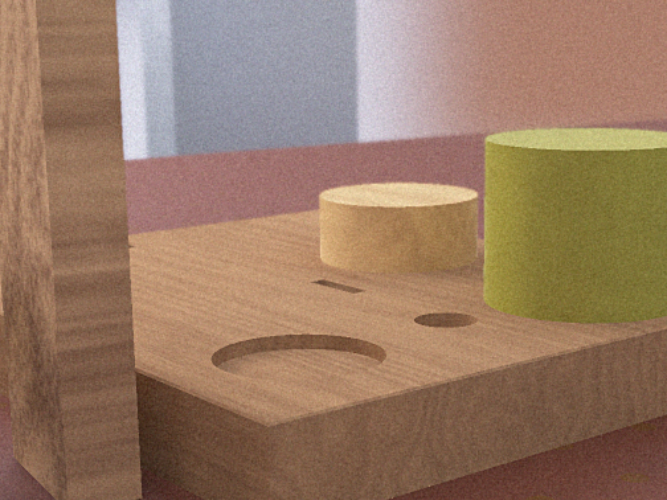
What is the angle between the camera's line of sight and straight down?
79°
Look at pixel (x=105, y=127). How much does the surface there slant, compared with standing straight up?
0°
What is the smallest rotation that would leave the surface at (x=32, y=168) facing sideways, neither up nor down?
0°
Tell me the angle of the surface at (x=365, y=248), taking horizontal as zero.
90°
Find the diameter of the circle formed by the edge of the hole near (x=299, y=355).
3.6 cm
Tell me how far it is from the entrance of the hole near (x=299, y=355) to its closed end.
0.3 cm
